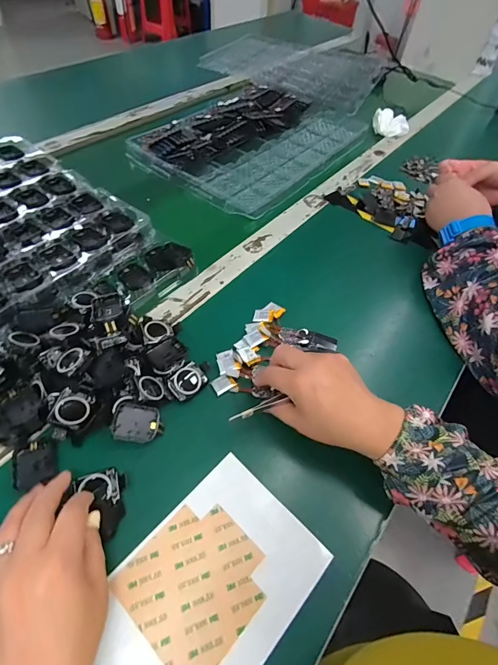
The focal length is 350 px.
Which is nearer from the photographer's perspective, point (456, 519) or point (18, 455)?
point (456, 519)

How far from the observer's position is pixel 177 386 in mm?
373

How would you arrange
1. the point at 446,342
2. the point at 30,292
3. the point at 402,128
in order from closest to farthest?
the point at 30,292, the point at 446,342, the point at 402,128

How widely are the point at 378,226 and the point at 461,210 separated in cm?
12.3

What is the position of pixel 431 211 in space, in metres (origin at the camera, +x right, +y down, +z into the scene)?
(0.281, -0.186, 0.547)

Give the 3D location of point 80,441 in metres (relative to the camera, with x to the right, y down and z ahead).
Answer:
(-0.162, 0.105, 0.342)

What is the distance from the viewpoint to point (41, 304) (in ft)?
1.34

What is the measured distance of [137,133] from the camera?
677 mm

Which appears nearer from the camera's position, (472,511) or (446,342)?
(472,511)

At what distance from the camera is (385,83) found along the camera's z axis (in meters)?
1.04

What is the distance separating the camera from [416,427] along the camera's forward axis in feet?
1.01

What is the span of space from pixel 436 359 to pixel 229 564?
0.35 meters

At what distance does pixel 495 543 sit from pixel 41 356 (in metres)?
0.45

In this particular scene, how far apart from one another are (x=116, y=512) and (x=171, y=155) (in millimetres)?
590

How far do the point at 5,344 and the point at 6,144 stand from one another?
1.324 ft

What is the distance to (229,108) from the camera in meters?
0.78

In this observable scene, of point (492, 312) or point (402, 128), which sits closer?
point (492, 312)

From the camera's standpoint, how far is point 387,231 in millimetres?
589

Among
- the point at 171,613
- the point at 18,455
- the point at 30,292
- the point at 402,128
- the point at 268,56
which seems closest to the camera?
the point at 171,613

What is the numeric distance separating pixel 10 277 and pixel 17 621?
1.145ft

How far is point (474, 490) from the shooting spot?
293mm

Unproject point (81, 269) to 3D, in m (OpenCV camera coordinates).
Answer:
(-0.211, -0.080, 0.447)

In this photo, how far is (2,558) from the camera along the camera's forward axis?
0.23 meters
